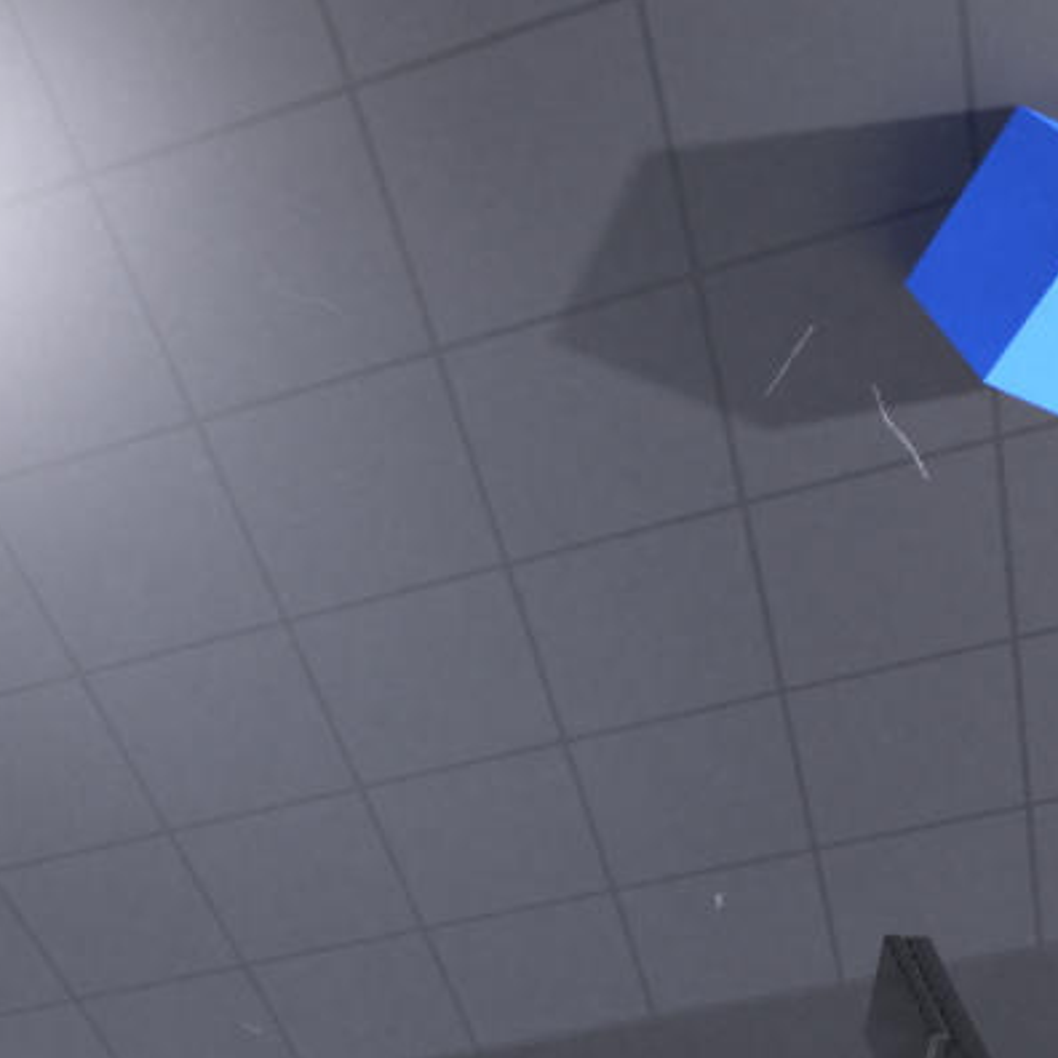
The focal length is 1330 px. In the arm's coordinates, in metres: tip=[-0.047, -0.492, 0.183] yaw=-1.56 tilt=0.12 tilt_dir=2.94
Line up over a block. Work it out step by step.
Block: pixel (1053, 276)
Going straight down, the gripper lands at: (436, 374)
Gap right in the picture ≈ 0.105 m
Gap up in the picture ≈ 0.039 m
Picture right, in the arm's axes = (cos(yaw), sin(yaw)) = (cos(-1.56), sin(-1.56)) = (0.011, -1.000)
Picture up, in the arm's axes = (-sin(yaw), cos(yaw)) = (1.000, 0.011)
Move = gap right × picture right + gap up × picture up = 0.105 × (0.011, -1.000) + 0.039 × (1.000, 0.011) = (0.040, -0.105) m
Goal = tip + move = (-0.047, -0.492) + (0.040, -0.105) = (-0.007, -0.597) m
Length of the move = √(0.040² + (-0.105)²) = 0.112 m
Already lined up (within 0.02 m)? 0.112 ≥ 0.02, so no
